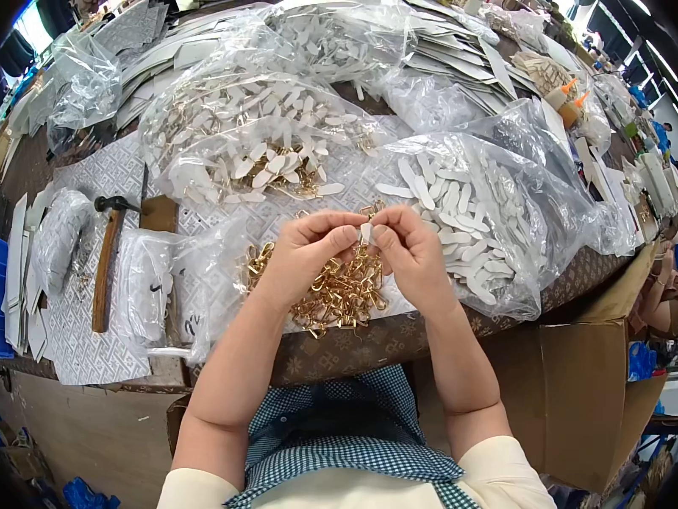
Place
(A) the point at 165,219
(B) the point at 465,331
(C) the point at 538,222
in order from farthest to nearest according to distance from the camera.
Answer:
(C) the point at 538,222, (A) the point at 165,219, (B) the point at 465,331

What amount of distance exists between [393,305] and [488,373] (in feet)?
0.540

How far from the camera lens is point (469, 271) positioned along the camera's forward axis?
0.366 metres

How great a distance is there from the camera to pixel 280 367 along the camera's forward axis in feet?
1.047

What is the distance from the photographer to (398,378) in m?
0.471

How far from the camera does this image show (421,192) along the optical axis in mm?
393

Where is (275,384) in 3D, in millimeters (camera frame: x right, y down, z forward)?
(-86, 177, 315)

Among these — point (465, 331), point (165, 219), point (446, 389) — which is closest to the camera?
point (465, 331)

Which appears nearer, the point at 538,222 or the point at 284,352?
the point at 284,352

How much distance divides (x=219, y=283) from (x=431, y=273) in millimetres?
279

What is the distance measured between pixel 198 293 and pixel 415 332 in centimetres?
31.6

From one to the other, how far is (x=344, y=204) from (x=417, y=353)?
247mm

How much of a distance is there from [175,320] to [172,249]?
0.350 ft

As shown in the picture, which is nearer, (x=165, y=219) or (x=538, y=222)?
(x=165, y=219)

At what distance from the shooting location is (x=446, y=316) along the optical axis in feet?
0.858

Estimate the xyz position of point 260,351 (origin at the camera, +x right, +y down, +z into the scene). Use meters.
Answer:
(-0.088, 0.109, 0.267)

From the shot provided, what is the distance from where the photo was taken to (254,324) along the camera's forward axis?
26.0 cm

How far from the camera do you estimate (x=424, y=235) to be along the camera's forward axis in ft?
0.840

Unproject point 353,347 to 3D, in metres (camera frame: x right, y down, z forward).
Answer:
(0.020, 0.125, 0.335)

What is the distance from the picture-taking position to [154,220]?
0.345 metres

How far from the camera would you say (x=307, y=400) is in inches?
17.05

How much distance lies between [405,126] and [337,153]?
0.505 ft
